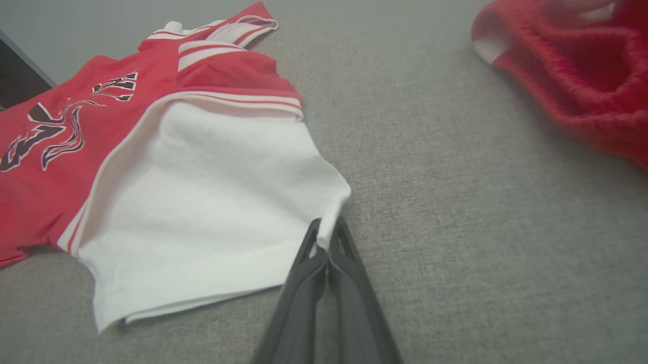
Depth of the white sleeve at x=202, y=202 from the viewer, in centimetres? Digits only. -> 11.8
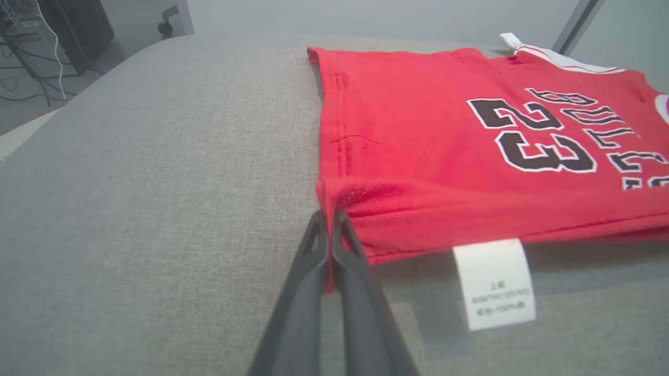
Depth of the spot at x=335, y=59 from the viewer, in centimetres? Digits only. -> 26.6
